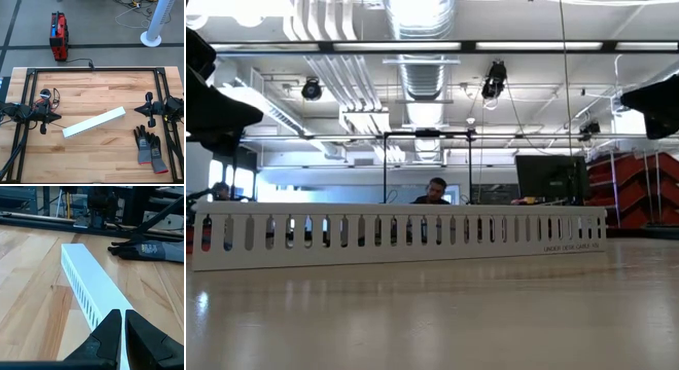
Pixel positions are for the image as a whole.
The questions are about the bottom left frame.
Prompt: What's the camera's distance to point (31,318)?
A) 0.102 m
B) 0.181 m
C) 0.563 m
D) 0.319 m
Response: D

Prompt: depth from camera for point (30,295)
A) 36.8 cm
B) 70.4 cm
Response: A

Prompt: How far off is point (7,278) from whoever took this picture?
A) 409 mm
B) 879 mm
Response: A

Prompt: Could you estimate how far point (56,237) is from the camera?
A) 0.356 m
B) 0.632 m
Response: B

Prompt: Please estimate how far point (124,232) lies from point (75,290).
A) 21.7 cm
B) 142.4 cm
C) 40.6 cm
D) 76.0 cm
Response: C

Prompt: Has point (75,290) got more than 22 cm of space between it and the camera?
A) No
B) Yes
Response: B

